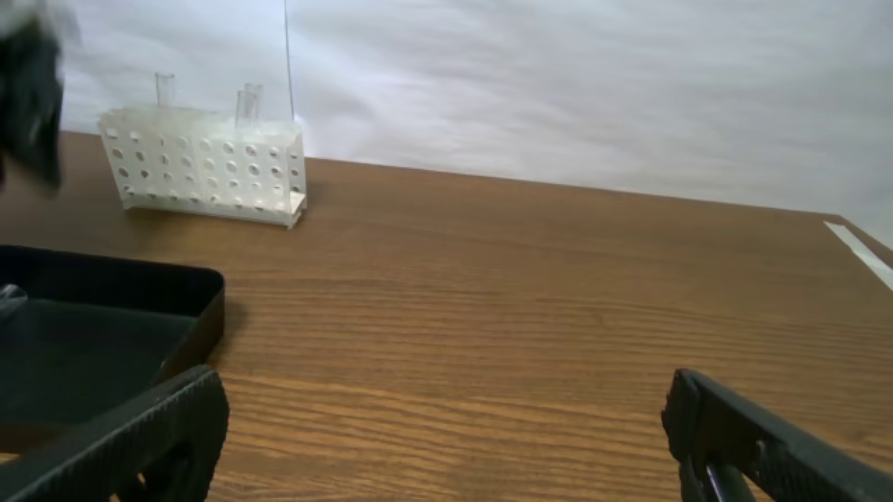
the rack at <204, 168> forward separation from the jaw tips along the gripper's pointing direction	36 cm.
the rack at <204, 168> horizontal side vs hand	Left.
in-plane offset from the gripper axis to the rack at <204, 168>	Left 24 cm, down 6 cm.
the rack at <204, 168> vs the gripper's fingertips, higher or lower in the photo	Higher.
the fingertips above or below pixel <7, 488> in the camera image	Above.
